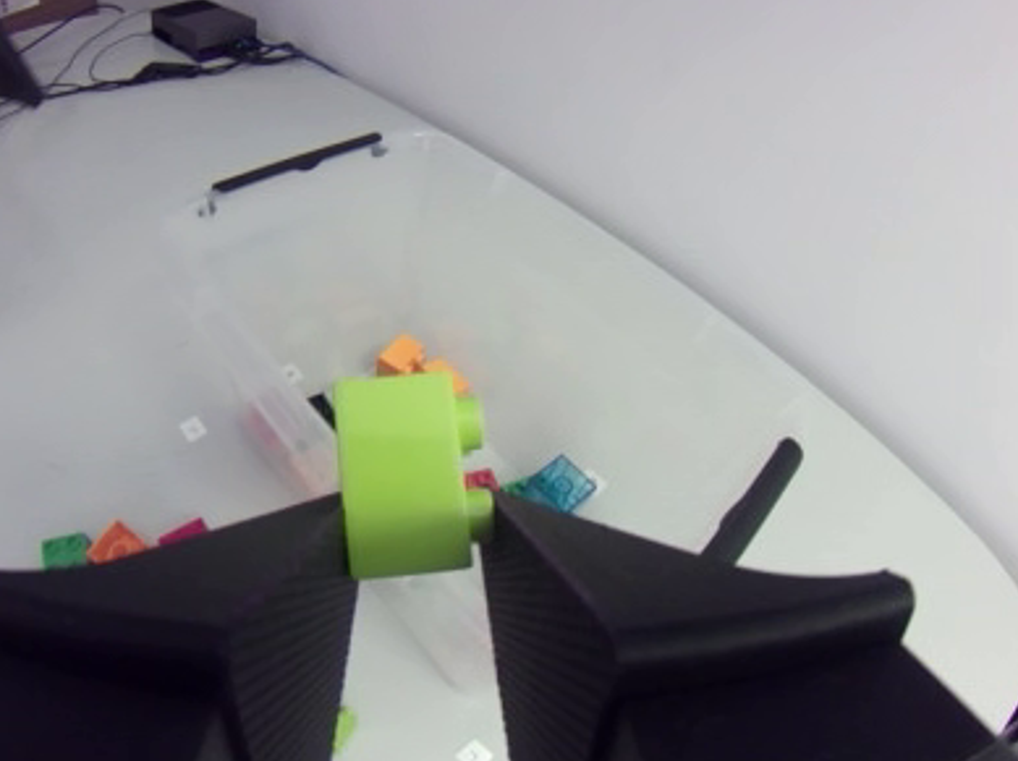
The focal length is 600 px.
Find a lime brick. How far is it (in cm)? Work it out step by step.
Pixel: (404, 472)
Edges: (403, 372), (423, 575)
Apparent span = sqrt((423 - 403)^2 + (575 - 372)^2) = 204 px
Physical span: about 3.3 cm
Distance from the camera = focal length * physical span / apparent span = 600 * 3.3 / 204 = 9.7 cm
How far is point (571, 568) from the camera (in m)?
0.057
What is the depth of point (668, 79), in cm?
49.3
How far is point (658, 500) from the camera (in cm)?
31.4
